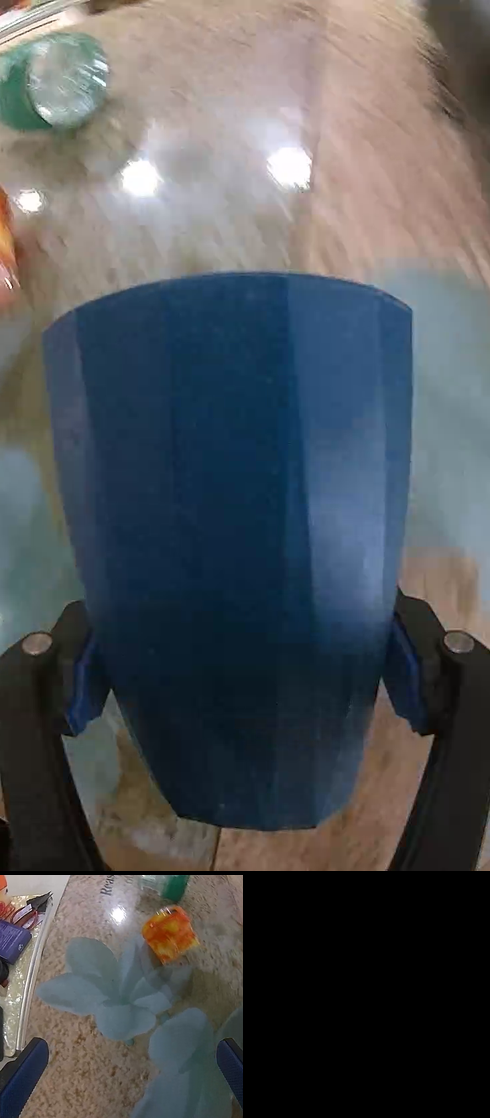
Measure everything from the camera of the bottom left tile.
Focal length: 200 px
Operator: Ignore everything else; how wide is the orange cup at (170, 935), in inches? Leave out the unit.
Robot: 2.5
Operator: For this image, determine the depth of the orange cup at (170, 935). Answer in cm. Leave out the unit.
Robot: 23.8
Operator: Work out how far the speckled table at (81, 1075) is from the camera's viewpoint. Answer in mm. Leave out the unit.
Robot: 221
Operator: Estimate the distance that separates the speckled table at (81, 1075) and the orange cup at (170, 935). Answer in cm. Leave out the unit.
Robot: 20.4
